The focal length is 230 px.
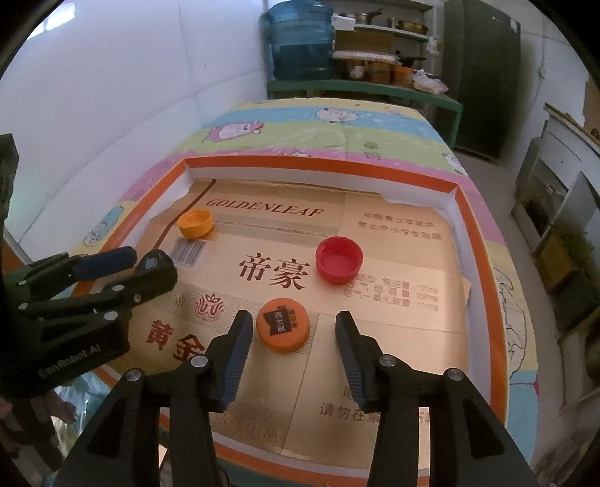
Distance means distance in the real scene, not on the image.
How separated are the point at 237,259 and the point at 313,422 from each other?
11.8 cm

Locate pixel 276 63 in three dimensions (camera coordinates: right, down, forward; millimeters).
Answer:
(-82, -803, 709)

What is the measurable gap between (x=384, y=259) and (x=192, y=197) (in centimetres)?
20.1

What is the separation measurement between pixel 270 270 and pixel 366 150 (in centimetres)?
22.9

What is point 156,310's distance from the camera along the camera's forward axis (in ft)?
0.470

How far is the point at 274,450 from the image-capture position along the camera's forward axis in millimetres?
88

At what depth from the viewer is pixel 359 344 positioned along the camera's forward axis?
3.54 inches

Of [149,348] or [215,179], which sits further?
[215,179]

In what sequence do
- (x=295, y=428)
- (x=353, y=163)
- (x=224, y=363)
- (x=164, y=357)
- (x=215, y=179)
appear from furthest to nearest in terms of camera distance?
(x=215, y=179) > (x=353, y=163) > (x=164, y=357) > (x=295, y=428) > (x=224, y=363)

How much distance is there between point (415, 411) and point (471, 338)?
102 millimetres

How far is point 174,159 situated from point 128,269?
23.9cm

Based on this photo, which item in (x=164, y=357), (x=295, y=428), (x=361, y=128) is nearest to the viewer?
(x=295, y=428)

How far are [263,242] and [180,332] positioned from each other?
0.088m

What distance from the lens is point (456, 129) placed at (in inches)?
27.02

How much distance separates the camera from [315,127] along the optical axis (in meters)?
0.346

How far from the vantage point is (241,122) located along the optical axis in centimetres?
40.6

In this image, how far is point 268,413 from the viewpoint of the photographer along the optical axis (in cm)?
10.3

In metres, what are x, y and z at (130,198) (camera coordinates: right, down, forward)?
(-0.232, -0.081, 0.255)

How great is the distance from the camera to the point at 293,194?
8.48 inches

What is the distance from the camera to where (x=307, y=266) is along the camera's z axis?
0.513 ft

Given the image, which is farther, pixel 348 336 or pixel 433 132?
pixel 433 132

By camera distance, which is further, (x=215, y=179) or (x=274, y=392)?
(x=215, y=179)

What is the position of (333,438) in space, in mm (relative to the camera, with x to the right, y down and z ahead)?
(19, 94, 91)
